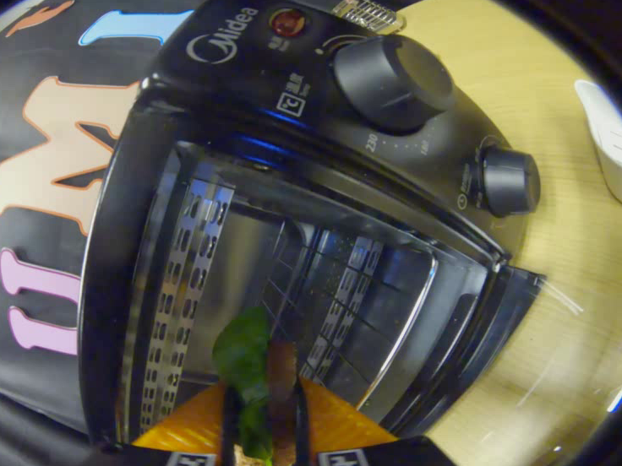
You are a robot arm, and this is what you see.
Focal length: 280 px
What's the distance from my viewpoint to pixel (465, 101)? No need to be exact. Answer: 0.10 m
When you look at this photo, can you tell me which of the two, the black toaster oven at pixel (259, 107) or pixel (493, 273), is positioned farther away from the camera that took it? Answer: pixel (493, 273)
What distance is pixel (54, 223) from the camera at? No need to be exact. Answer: 0.39 m
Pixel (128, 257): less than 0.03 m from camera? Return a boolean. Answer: false
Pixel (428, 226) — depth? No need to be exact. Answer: 0.11 m
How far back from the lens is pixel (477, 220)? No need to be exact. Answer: 0.11 m
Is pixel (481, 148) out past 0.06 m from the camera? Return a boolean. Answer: true
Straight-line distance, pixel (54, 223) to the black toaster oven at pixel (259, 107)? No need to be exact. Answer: 0.61 m
